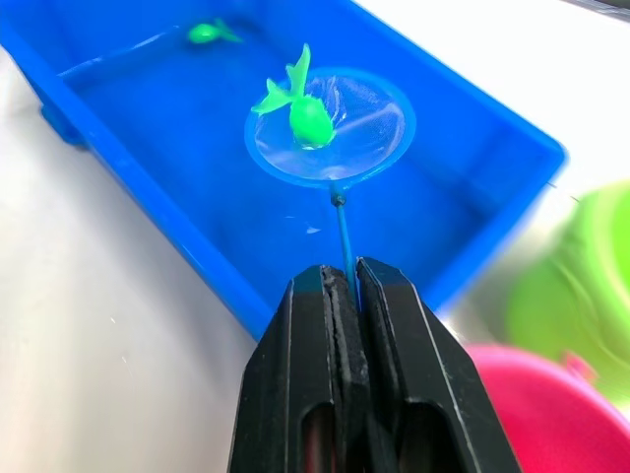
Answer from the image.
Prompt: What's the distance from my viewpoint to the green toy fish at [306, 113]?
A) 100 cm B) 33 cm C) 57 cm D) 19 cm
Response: D

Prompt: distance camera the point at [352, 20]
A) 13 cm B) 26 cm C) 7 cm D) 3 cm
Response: B

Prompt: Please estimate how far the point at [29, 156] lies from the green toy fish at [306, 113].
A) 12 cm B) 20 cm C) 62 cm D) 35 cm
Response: B

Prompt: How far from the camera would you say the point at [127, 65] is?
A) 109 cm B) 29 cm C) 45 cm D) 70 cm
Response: B

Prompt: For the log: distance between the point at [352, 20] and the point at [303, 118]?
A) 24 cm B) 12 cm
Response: B

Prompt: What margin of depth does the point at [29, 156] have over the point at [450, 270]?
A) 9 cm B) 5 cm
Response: A

